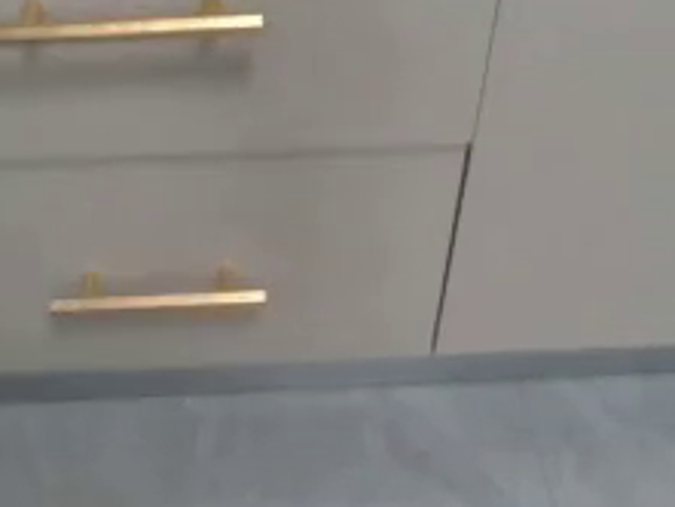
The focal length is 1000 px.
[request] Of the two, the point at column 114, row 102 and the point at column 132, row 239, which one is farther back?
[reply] Looks like the point at column 132, row 239.
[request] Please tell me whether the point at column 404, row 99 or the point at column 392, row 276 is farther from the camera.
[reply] The point at column 392, row 276 sits farther back.
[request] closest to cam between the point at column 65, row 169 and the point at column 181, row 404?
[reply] Going with the point at column 65, row 169.
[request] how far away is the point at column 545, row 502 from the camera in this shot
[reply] It's 81.0 centimeters away.
